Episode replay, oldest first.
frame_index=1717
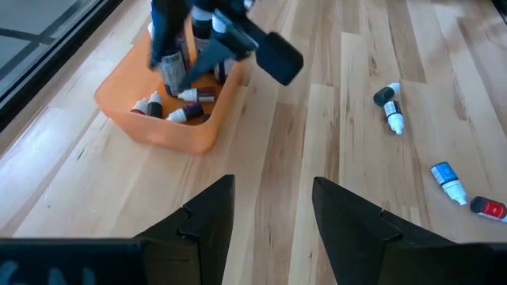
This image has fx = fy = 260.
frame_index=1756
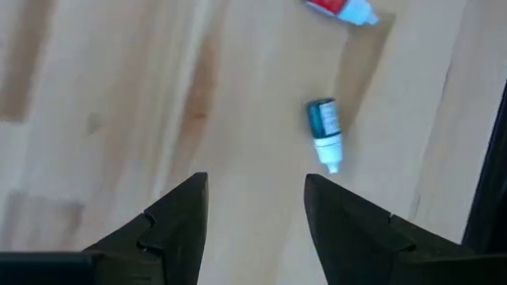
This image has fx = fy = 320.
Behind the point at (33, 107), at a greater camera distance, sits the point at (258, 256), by 44 mm.
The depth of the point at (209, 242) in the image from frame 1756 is 213 mm.
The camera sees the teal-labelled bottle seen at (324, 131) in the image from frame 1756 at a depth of 211 mm.
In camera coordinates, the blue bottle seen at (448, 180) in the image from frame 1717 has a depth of 284 mm.
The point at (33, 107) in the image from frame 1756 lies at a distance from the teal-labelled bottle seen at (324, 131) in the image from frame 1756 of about 179 mm.
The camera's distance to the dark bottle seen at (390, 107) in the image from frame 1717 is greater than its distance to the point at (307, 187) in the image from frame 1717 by 51 mm.
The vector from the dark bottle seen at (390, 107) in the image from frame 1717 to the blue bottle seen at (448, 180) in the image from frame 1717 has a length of 111 mm.
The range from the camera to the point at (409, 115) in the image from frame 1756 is 241 mm.
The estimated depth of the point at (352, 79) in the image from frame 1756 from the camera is 227 mm.
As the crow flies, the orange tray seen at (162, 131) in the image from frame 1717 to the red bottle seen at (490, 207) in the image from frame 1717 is 353 mm.
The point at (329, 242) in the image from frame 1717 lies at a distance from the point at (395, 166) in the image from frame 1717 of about 261 mm.
